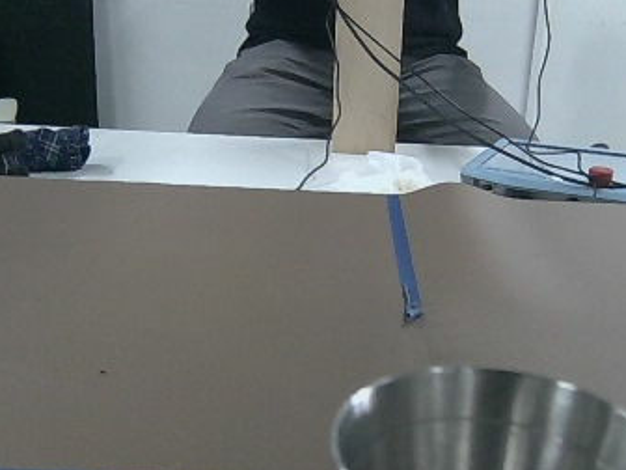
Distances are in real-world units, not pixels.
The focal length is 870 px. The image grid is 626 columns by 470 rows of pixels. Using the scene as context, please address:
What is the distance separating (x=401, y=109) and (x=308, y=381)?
1245mm

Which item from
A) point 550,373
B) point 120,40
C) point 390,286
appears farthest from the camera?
point 120,40

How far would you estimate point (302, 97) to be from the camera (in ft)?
5.068

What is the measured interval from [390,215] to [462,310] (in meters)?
0.179

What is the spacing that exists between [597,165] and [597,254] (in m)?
0.607

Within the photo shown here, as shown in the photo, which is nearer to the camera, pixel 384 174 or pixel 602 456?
pixel 602 456

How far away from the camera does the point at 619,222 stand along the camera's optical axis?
0.631m

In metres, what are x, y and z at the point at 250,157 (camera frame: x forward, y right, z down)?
(1.239, -0.088, -0.109)

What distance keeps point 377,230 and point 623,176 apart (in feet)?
1.974

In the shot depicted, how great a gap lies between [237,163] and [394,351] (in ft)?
2.655

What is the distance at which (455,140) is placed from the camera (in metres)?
1.509

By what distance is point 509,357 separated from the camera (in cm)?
41.3

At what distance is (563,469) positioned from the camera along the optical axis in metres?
0.136

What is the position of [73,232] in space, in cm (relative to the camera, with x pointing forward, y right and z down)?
(57.2, -15.6, -0.2)

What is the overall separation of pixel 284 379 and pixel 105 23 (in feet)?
7.364

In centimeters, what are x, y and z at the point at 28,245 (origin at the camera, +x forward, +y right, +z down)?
(54.5, -17.7, 0.7)

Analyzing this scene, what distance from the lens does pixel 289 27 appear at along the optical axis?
161.1cm

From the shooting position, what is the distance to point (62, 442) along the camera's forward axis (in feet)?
1.084

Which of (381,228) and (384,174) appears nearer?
(381,228)

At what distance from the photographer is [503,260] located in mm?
548

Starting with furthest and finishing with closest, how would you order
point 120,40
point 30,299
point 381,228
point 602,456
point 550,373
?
1. point 120,40
2. point 381,228
3. point 30,299
4. point 550,373
5. point 602,456

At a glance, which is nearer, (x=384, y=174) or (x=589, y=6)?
(x=384, y=174)

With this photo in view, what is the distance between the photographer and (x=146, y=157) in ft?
3.979
